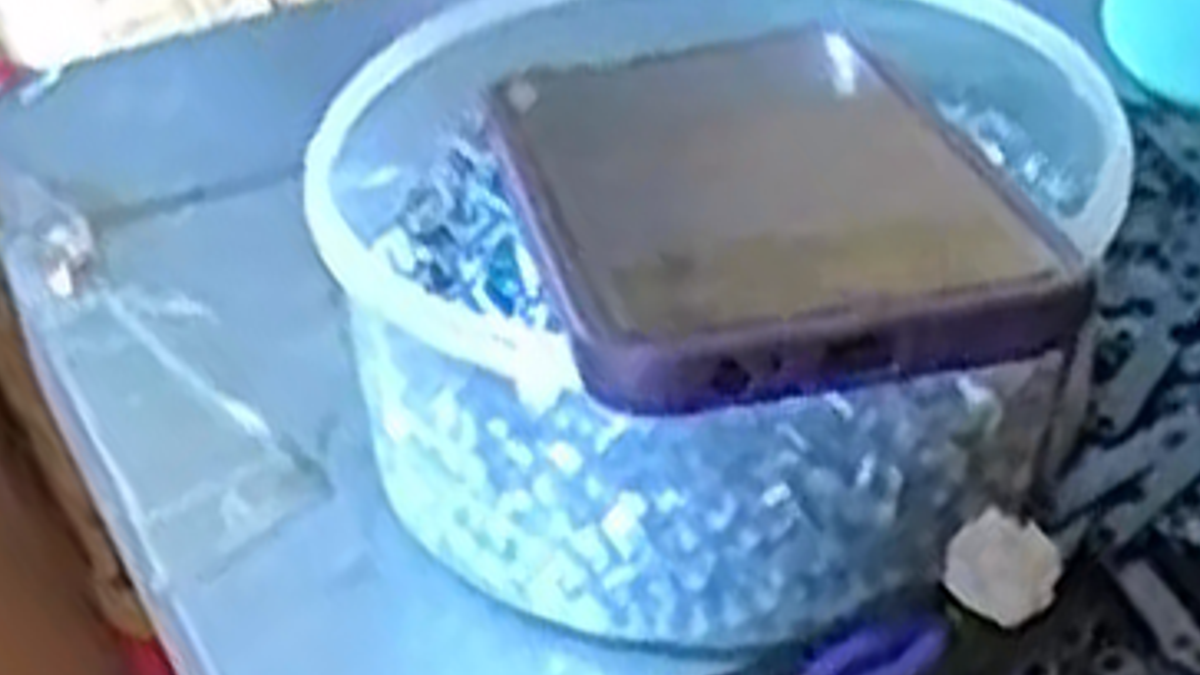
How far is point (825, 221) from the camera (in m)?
0.439
